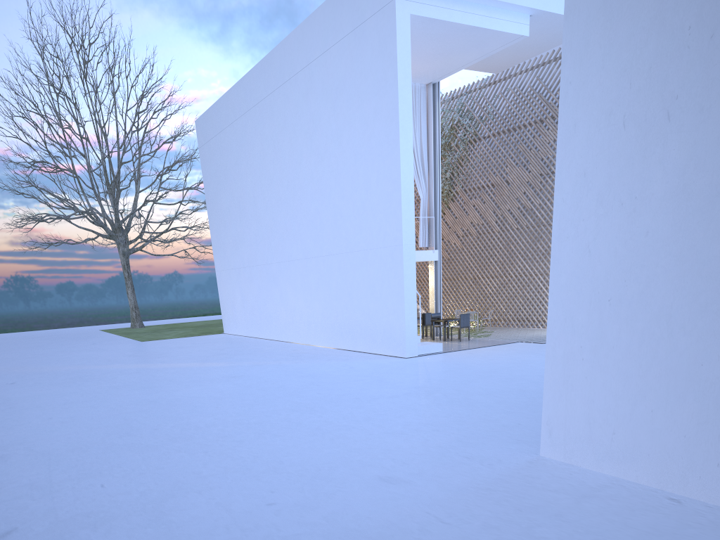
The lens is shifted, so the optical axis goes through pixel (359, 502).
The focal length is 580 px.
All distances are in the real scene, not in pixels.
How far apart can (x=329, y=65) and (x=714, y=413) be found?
25.4 ft

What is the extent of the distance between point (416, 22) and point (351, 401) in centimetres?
492

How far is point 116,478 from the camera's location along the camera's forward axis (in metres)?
3.44

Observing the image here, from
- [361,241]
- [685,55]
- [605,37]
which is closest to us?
[685,55]

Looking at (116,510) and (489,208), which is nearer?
(116,510)

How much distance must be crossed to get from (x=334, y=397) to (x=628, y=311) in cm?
311

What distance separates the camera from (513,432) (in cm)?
389

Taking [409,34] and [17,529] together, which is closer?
[17,529]

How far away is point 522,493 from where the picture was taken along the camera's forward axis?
2.82 metres

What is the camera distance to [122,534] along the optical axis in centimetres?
264

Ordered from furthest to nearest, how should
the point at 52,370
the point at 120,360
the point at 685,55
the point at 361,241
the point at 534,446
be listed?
1. the point at 120,360
2. the point at 52,370
3. the point at 361,241
4. the point at 534,446
5. the point at 685,55

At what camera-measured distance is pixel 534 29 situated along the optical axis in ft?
25.1

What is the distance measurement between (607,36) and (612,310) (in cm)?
112

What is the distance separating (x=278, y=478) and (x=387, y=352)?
17.2 ft

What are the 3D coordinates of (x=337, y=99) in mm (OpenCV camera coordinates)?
(-294, -5344, 7669)

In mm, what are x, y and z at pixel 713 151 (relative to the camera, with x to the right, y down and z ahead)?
(1362, -1354, 2230)

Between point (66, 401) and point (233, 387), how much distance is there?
1.74 m

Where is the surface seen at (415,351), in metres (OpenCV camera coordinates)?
(0.74, -2.02, 7.74)

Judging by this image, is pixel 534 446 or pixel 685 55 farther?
pixel 534 446

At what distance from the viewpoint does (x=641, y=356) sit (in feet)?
8.80

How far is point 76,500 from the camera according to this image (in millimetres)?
3116

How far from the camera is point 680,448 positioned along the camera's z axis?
2.62 m

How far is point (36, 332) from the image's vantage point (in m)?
19.3
